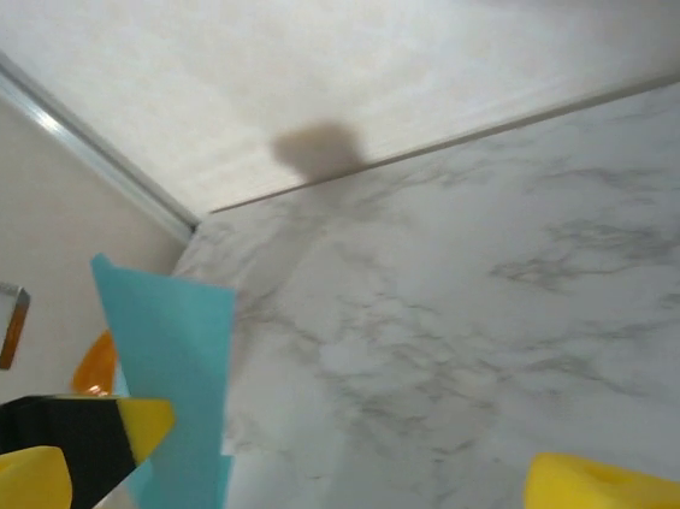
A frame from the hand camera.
Along the camera's viewing axis, the teal paper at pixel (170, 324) is 10.8 inches out.
The left-right offset of the teal paper with respect to the end effector is 2.9 inches left.
